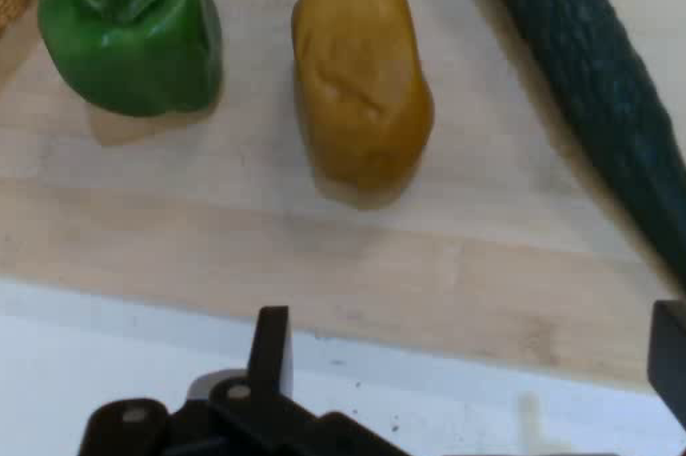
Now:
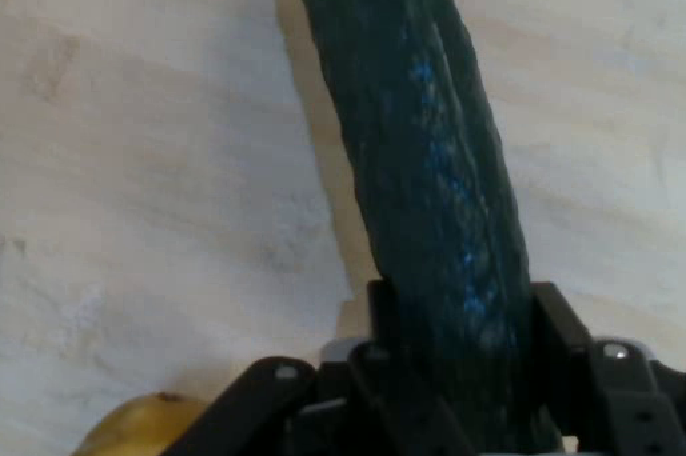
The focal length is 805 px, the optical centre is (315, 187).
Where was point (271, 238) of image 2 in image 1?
out of view
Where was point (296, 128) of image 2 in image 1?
out of view
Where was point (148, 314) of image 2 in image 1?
out of view
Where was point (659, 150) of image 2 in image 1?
out of view
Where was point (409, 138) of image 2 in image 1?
out of view
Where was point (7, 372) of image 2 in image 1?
[233, 28]
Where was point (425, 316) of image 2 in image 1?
out of view
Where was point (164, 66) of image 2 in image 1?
out of view
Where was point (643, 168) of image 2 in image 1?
out of view
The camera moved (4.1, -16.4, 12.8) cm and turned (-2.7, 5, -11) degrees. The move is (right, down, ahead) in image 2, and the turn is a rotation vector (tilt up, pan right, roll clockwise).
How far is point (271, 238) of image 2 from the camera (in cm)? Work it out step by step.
Match in image 1: out of view, so can't triangulate
Depth ~ 25.6 cm
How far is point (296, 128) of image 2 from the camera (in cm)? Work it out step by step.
Match in image 1: out of view, so can't triangulate
Depth ~ 26.2 cm
